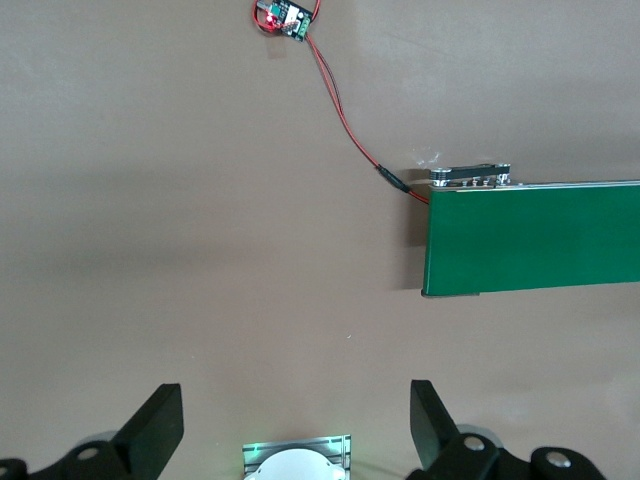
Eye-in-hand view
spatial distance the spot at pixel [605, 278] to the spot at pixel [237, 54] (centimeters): 59.6
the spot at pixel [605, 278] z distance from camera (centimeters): 55.9
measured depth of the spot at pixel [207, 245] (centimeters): 55.5
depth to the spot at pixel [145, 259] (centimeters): 55.2
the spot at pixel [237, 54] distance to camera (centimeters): 47.7
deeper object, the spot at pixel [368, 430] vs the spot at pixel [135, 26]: spot at pixel [368, 430]
